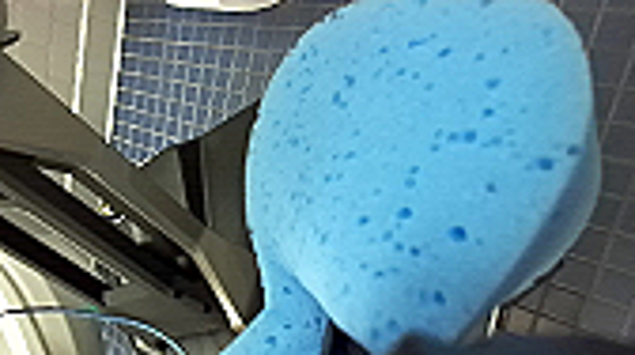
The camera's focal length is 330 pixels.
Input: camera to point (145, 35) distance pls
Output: 91.9cm
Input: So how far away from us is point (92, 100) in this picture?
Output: 94.0cm
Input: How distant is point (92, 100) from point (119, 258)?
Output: 85.8cm
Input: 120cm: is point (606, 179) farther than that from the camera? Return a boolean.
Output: False
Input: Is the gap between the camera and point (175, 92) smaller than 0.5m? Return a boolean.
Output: False
